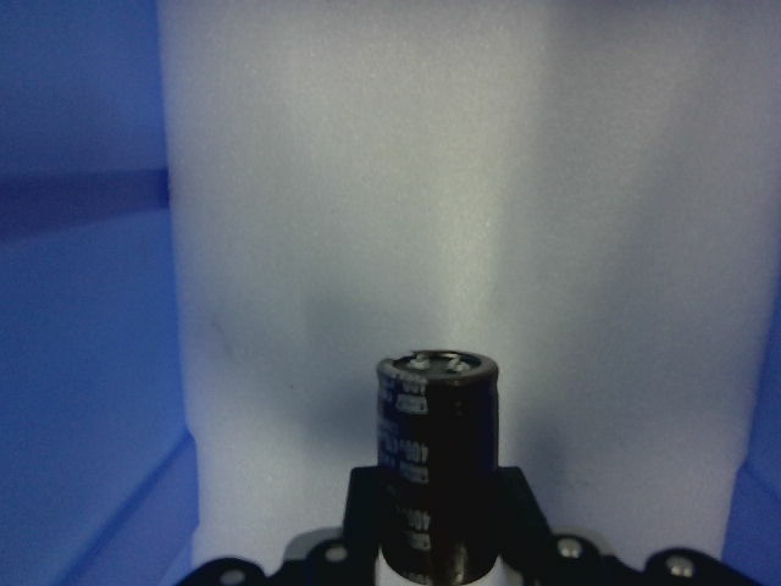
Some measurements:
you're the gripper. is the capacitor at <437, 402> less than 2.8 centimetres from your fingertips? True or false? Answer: False
